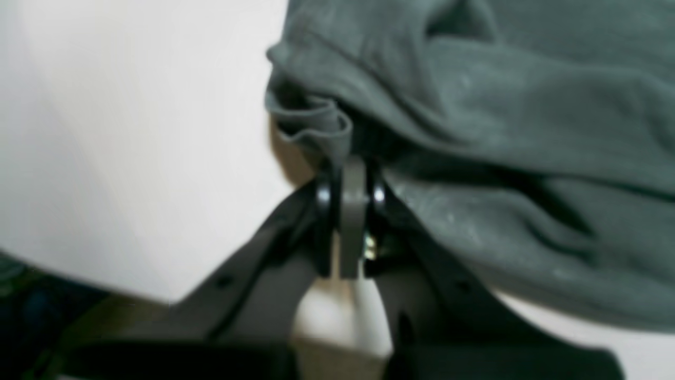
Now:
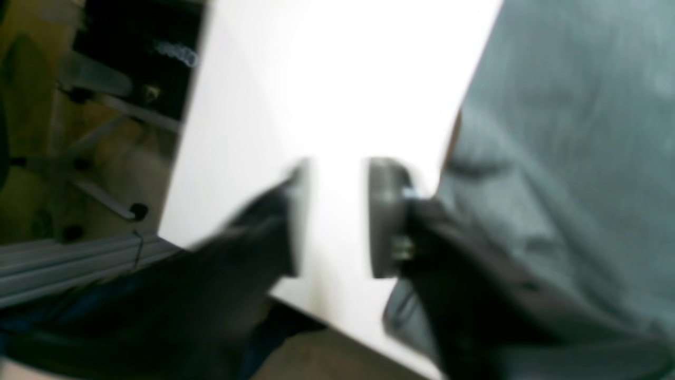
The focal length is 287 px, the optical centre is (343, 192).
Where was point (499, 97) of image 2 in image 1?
out of view
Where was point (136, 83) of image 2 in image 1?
out of view
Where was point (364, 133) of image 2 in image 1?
[158, 27]
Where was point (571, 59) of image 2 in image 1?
out of view
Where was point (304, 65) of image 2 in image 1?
out of view
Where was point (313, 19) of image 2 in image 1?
out of view
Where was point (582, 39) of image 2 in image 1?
out of view
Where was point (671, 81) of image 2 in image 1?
out of view
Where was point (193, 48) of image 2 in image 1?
out of view
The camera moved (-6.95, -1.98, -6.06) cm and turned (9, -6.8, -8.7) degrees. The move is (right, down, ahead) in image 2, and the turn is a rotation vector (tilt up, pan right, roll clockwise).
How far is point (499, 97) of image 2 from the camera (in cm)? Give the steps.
In image 1: out of view, so can't triangulate
Estimated depth ≈ 17.8 cm
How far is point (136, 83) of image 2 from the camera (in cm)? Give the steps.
In image 1: out of view, so can't triangulate
Estimated depth ≈ 77.3 cm
